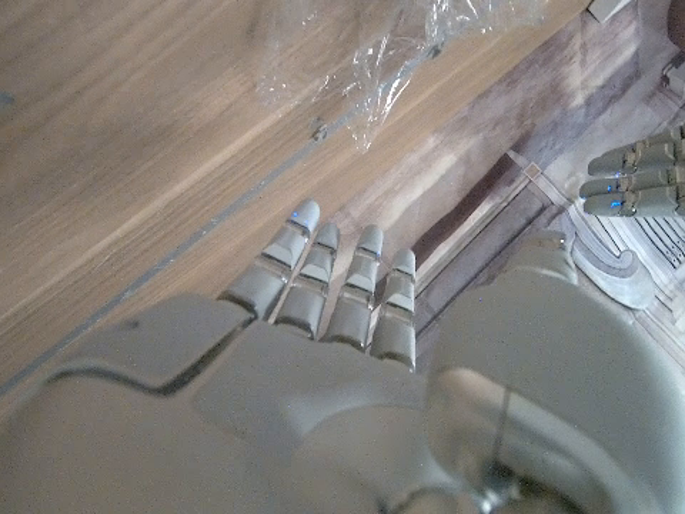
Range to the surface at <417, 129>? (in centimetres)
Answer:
54.5
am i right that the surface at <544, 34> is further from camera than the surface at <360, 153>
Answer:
Yes
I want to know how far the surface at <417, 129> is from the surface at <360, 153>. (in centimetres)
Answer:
14.7
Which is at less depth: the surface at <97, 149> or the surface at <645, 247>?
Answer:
surface at <97, 149>
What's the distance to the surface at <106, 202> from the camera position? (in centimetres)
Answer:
23.2
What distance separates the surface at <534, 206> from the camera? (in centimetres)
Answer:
55.8
